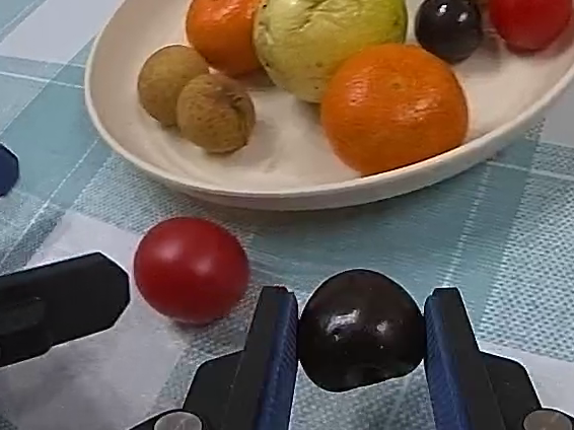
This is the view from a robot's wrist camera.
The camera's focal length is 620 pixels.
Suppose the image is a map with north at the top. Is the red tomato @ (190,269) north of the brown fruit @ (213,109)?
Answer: No.
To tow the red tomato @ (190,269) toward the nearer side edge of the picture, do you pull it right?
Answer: No.
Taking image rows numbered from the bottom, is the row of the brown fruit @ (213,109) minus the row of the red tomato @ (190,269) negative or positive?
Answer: Positive.
